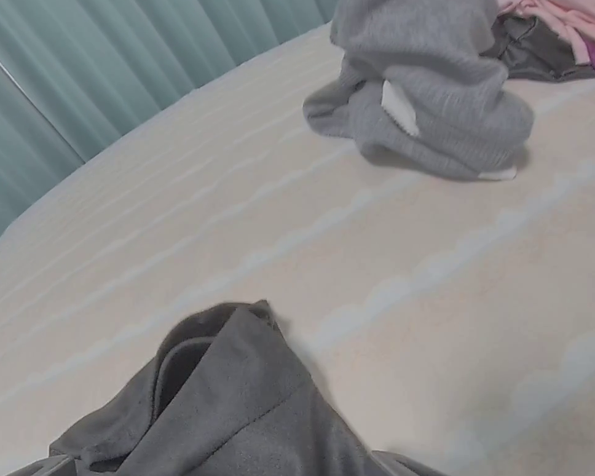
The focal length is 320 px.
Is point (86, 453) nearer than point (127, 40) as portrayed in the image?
Yes

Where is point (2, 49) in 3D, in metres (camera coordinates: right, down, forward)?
(-1.095, -0.851, 0.864)

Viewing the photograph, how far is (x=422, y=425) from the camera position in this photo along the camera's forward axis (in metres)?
0.110

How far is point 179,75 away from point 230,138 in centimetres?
101.4

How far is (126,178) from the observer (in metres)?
0.516

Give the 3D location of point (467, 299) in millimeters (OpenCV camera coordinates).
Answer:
(81, 26, 145)

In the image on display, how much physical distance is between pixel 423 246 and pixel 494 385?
82mm

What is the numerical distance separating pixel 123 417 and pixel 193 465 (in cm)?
4.9

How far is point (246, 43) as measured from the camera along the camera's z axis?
122.0cm

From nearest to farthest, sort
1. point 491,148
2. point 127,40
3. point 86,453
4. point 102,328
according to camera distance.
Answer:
point 86,453, point 491,148, point 102,328, point 127,40

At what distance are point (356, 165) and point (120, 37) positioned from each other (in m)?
1.287

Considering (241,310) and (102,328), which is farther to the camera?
(102,328)

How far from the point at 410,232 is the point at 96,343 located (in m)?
0.236

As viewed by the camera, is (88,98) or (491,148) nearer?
(491,148)

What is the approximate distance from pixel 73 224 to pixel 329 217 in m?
0.478

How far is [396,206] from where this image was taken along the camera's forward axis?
0.209m

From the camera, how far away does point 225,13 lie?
113.2 cm

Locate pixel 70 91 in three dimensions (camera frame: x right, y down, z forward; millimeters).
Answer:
(-884, -657, 1072)

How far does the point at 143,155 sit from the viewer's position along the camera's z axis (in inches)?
23.11

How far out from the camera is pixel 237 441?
0.340 feet

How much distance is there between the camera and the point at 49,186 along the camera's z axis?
1.236 metres

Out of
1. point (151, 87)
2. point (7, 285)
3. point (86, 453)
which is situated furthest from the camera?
point (151, 87)

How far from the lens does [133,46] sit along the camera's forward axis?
108.0 centimetres
